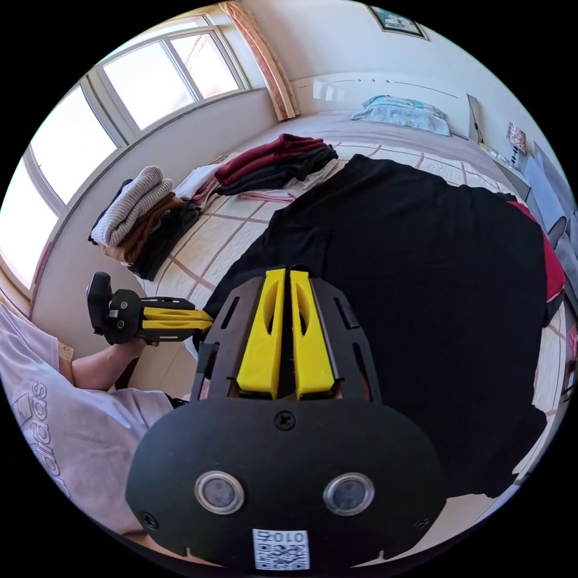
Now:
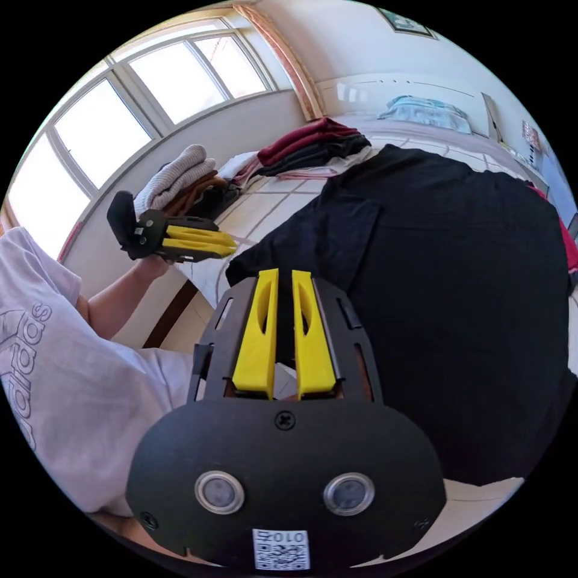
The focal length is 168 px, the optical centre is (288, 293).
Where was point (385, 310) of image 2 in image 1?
hidden
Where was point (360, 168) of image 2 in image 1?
[320, 190]
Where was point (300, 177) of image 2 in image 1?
[258, 198]
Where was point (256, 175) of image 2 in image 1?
[215, 193]
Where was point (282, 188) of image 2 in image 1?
[239, 211]
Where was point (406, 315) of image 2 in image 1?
hidden
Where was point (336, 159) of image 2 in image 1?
[295, 180]
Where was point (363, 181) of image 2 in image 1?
[322, 208]
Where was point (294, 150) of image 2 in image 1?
[250, 171]
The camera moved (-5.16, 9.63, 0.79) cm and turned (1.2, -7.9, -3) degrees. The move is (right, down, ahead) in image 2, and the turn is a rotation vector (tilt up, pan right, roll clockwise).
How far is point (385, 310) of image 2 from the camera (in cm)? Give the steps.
Same point in image 1: hidden, so can't triangulate
Depth by eye ≈ 19.5 cm
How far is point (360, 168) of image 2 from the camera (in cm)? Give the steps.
Same point in image 1: (320, 190)
Lens distortion: too large to triangulate
Depth by eye ≈ 38.0 cm
